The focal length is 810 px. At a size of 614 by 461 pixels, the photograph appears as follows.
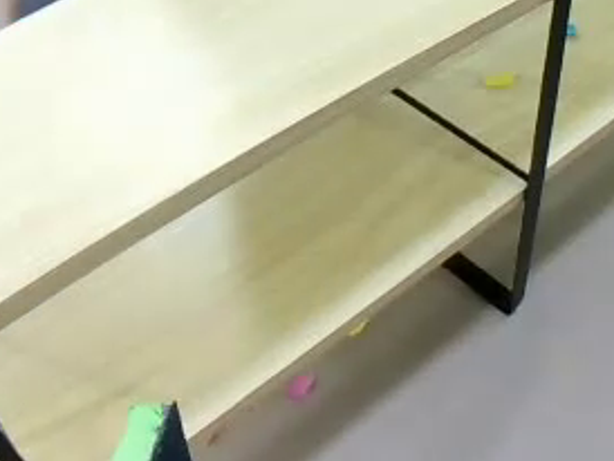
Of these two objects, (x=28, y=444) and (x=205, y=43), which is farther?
(x=28, y=444)

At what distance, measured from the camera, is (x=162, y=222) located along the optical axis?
0.361m

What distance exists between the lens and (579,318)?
693 millimetres

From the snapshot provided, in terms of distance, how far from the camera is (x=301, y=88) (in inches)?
15.62

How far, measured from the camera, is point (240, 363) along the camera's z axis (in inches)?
19.99

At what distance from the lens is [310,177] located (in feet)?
2.012

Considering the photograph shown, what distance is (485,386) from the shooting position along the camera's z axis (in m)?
0.659

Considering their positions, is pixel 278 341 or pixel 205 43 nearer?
pixel 205 43

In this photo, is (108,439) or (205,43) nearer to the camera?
(205,43)

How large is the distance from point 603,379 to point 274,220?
0.312 metres

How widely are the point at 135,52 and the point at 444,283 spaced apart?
0.404 m

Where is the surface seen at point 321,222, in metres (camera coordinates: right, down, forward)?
(0.010, -0.006, 0.582)

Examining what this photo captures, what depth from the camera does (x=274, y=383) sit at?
1.657ft

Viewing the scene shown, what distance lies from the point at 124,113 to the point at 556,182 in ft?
1.758

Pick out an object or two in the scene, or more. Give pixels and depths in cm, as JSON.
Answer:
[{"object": "shelves", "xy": [216, 41], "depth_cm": 43.0}]

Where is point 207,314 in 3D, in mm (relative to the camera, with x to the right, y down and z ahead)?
(-67, 55, 535)

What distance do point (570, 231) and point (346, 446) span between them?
0.310 metres

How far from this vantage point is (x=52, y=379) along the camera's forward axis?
1.675ft
